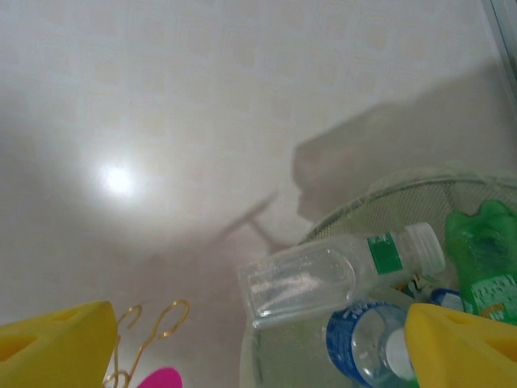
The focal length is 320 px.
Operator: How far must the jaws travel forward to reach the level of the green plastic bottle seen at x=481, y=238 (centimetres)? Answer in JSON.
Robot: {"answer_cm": 13.1}
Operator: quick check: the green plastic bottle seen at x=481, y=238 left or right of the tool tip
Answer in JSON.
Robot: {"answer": "right"}
